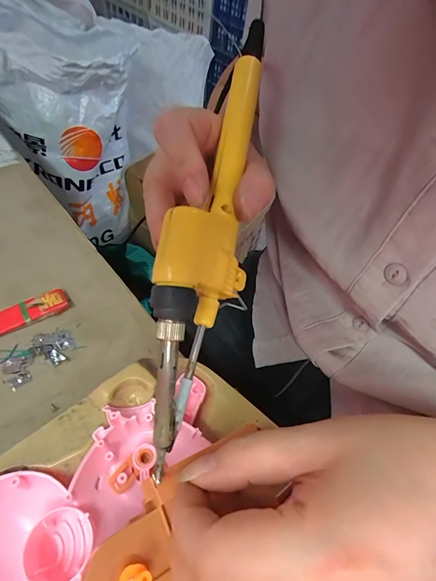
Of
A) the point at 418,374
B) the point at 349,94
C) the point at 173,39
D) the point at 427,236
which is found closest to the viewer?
the point at 427,236

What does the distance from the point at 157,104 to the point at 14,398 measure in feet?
3.086

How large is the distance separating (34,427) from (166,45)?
1.017 meters

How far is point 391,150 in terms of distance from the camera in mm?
167

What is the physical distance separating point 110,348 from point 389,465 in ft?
0.680

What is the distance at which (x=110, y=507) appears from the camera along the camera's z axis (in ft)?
0.546

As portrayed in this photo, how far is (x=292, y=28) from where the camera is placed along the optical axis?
21.0 cm

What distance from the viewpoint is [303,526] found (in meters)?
0.093

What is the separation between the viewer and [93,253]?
1.044 feet

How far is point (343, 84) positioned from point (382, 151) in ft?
0.184

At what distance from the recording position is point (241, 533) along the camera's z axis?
9.6 cm

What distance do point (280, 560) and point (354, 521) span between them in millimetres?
24

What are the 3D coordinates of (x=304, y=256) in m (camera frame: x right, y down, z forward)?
(0.073, -0.029, 0.269)

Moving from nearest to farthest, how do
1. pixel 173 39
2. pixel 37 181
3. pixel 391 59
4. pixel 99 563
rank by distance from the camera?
pixel 99 563, pixel 391 59, pixel 37 181, pixel 173 39

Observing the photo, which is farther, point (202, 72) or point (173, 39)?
point (202, 72)

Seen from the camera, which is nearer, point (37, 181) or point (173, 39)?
point (37, 181)

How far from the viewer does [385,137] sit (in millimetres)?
171

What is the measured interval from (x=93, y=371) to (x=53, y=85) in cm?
56.9

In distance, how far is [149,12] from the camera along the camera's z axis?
185.4 centimetres

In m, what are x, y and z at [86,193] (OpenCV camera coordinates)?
(-0.288, -0.213, 0.697)

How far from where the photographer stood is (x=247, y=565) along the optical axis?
90 millimetres

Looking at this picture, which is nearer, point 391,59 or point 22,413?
point 391,59

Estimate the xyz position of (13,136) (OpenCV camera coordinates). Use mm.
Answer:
(-402, -304, 624)
